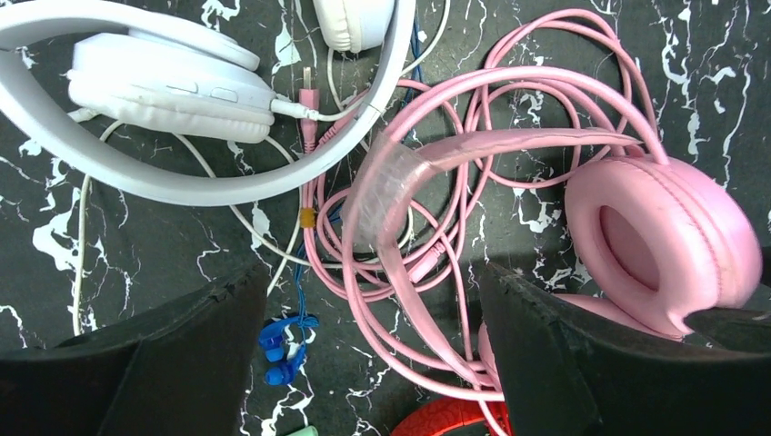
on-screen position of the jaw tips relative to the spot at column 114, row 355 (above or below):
above
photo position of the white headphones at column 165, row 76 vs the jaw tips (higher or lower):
higher
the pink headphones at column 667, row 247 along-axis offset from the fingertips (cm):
3
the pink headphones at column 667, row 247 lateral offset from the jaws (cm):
14 right
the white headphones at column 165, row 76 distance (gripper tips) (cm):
11
